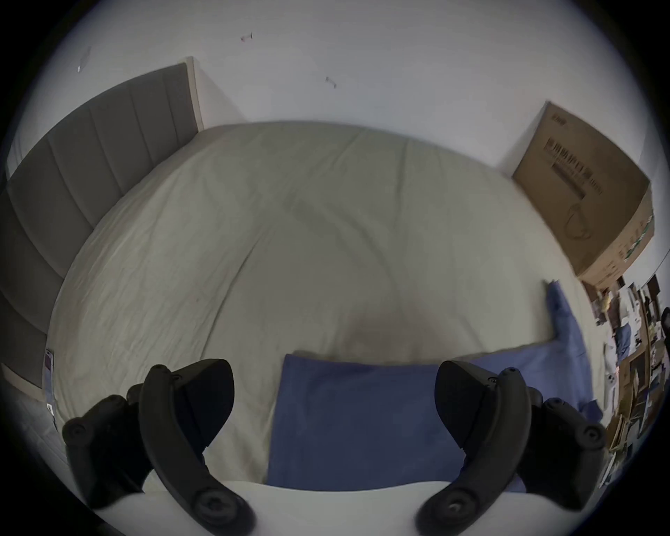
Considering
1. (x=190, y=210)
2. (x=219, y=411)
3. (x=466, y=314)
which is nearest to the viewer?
(x=219, y=411)

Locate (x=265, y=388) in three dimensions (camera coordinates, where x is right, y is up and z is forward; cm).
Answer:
(-6.6, -11.3, 15.8)

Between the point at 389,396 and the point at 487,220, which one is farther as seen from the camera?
the point at 487,220

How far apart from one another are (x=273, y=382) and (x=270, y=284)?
0.355 ft

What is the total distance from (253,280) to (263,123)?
2.332 feet

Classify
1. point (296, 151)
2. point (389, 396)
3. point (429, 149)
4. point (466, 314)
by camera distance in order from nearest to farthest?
point (389, 396)
point (466, 314)
point (296, 151)
point (429, 149)

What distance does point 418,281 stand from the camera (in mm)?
242

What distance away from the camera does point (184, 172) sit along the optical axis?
1.215 ft

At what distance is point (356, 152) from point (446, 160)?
327 mm

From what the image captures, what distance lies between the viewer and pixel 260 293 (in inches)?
8.42

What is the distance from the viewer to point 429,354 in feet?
0.62

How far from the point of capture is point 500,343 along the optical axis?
0.20m

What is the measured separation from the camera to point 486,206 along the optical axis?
39.2 centimetres

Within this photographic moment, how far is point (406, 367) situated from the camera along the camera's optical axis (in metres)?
0.18

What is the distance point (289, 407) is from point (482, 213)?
0.51 metres

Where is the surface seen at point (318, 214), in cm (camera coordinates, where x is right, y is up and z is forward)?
(-2.7, 8.4, 29.6)

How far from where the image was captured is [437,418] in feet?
0.48

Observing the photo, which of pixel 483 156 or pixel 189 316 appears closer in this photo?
pixel 189 316

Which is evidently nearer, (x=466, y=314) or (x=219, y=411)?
(x=219, y=411)

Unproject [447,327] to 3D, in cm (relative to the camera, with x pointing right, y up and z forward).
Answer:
(13.4, -7.0, 20.8)

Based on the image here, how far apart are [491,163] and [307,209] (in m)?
0.93

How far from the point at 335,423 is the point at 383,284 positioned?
6.39 inches

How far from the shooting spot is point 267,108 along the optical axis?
59.9 cm
